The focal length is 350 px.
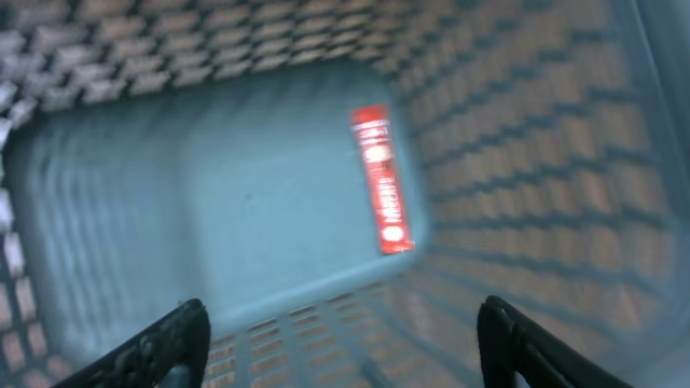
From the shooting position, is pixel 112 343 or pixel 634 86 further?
pixel 112 343

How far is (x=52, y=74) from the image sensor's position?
0.24 metres

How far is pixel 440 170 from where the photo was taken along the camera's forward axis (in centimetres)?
34.5

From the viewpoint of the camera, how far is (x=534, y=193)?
0.829 ft

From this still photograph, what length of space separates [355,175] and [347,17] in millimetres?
148

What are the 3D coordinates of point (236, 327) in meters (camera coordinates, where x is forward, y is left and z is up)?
(0.309, 0.097, -0.117)

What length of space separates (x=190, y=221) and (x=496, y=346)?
0.956 ft

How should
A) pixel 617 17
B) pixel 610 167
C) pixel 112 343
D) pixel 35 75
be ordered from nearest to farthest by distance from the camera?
1. pixel 617 17
2. pixel 610 167
3. pixel 35 75
4. pixel 112 343

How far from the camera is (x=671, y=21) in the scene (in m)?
0.16

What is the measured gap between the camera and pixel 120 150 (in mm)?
306

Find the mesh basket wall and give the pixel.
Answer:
[518,162]

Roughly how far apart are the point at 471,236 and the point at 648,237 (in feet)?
0.47

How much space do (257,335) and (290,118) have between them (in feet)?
0.68

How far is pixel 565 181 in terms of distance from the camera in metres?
0.23

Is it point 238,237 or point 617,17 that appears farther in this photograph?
point 238,237

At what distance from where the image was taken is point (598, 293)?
8.03 inches

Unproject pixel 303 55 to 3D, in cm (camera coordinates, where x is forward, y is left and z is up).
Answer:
(32.8, 4.0, 13.1)

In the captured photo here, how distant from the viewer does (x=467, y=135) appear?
30.1 cm
